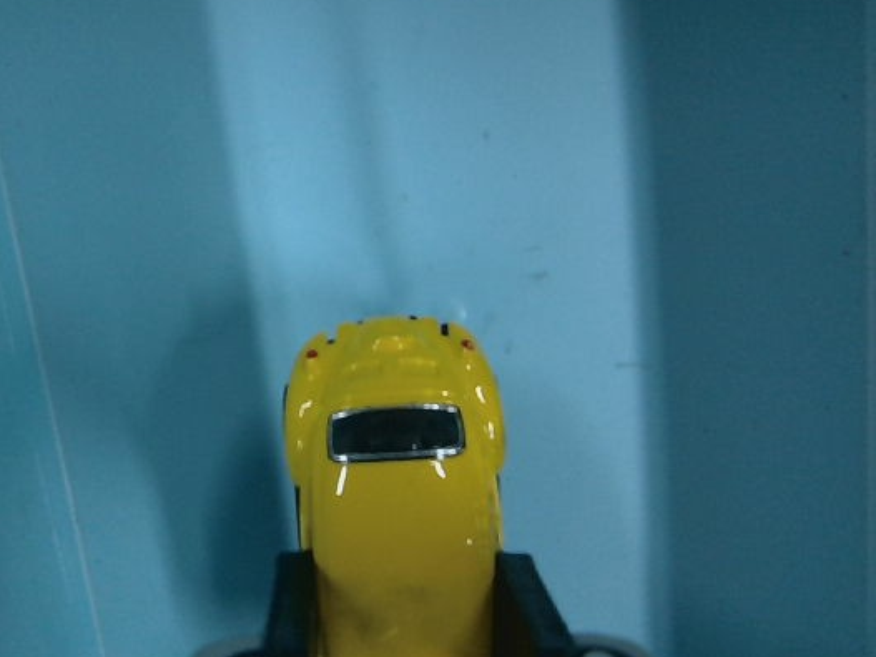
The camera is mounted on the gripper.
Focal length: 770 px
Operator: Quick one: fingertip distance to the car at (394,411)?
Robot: It's 4.3 centimetres.
